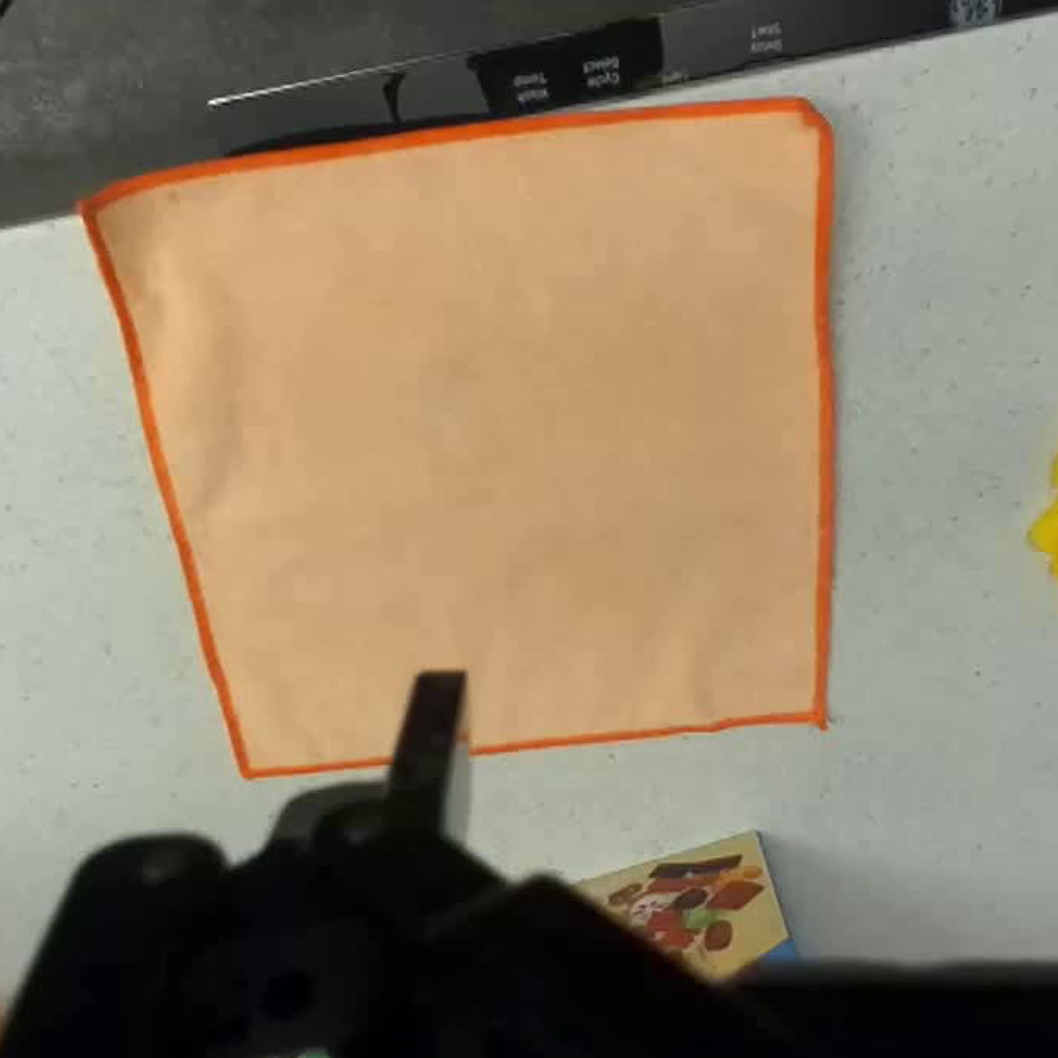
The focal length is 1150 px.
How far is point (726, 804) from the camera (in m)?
0.563
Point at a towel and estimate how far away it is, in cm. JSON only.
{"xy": [502, 445], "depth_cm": 47.8}
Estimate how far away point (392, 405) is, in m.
0.469
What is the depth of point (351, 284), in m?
0.447
